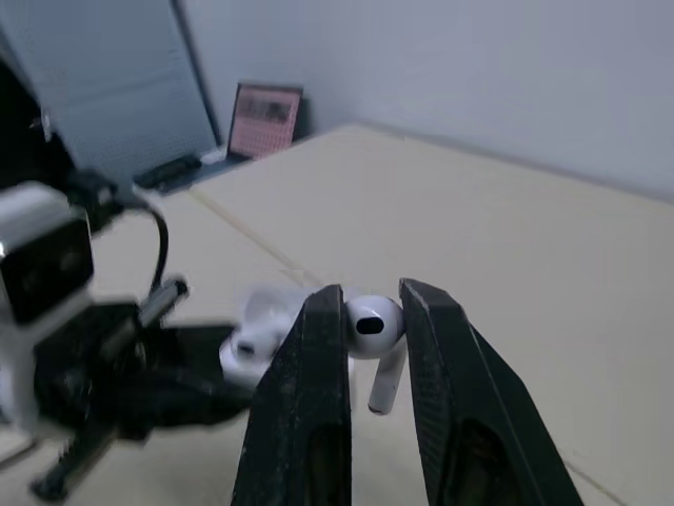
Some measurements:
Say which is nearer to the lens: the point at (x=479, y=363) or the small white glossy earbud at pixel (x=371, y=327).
point at (x=479, y=363)
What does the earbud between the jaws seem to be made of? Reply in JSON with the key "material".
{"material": "plastic"}
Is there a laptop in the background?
Yes, there is an open laptop in the background.
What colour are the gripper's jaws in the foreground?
The gripper's jaws are black.
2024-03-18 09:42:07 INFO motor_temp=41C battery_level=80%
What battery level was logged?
80%
